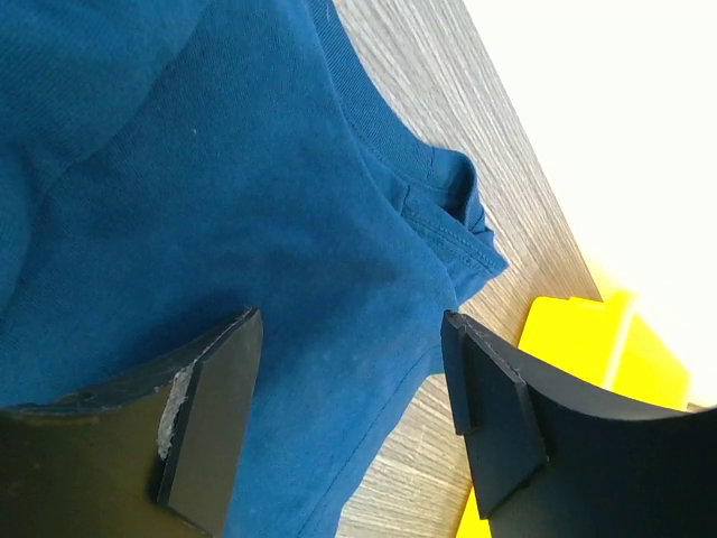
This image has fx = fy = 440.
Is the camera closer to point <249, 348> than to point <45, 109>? no
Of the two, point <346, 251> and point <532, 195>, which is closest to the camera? point <346, 251>
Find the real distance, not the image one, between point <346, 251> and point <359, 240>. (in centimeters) 0.6
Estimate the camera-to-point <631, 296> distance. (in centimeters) 24.9
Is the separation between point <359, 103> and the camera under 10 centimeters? no
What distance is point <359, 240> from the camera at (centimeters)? 16.3
